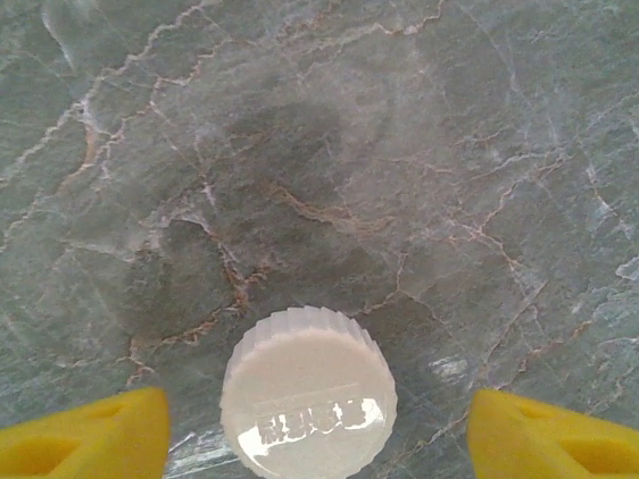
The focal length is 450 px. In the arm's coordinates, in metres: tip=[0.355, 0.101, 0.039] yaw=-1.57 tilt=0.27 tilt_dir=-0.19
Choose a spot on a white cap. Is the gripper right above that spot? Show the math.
White cap: at (309, 397)
Where the gripper would land: (318, 393)
Error right in the picture ≈ -0.002 m
Error up in the picture ≈ -0.001 m
Picture right, in the arm's axes = (cos(yaw), sin(yaw)) = (cos(-1.57), sin(-1.57)) = (0.001, -1.000)
Picture up, in the arm's axes = (-sin(yaw), cos(yaw)) = (1.000, 0.001)
Move = error right × picture right + error up × picture up = -0.002 × (0.001, -1.000) + (-0.001) × (1.000, 0.001) = (-0.001, 0.002) m
Goal = tip + move = (0.355, 0.101) + (-0.001, 0.002) = (0.354, 0.103) m
Length of the move = √((-0.001)² + 0.002²) = 0.002 m
Lined up (within 0.02 m)? 0.002 < 0.02, so yes
